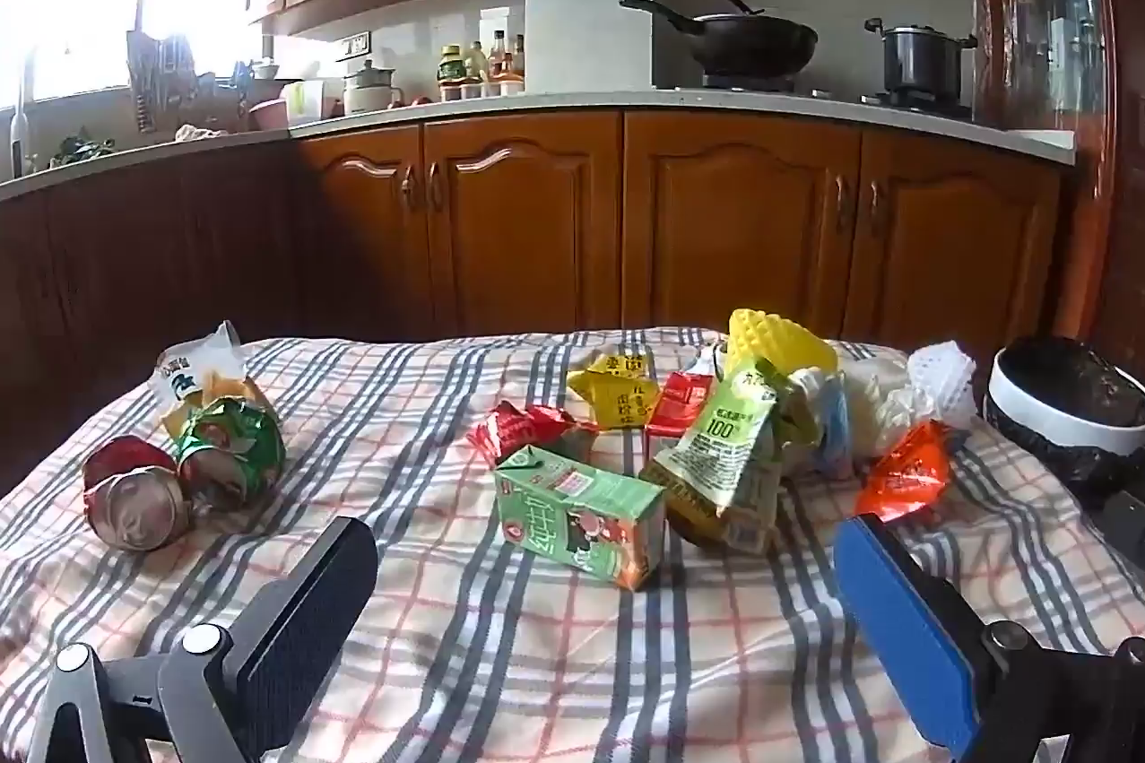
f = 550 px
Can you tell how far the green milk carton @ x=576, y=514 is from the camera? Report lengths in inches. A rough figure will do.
The green milk carton @ x=576, y=514 lies at roughly 10 inches from the camera.
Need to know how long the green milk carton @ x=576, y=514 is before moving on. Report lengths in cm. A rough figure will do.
The object referred to as the green milk carton @ x=576, y=514 is roughly 9 centimetres long.
